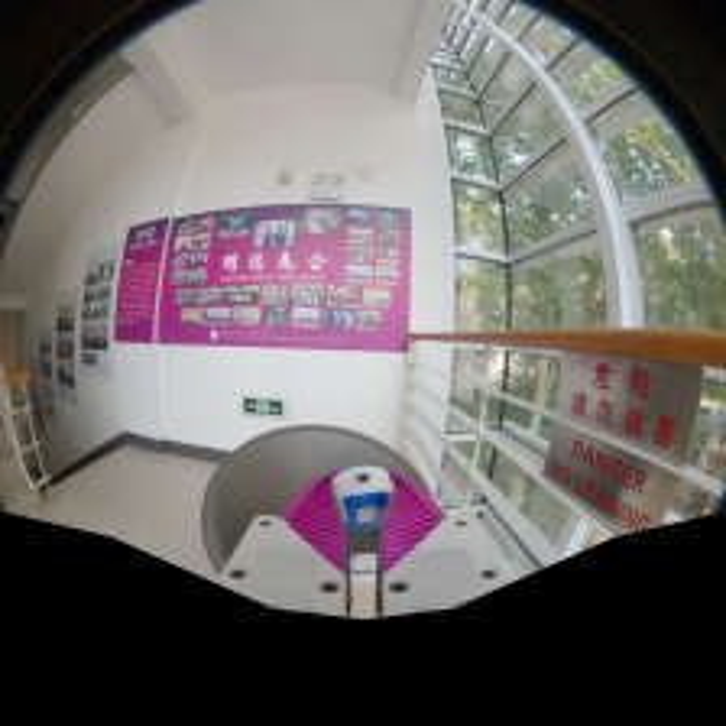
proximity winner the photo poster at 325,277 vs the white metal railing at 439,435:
The white metal railing.
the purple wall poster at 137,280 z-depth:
196.5 cm.
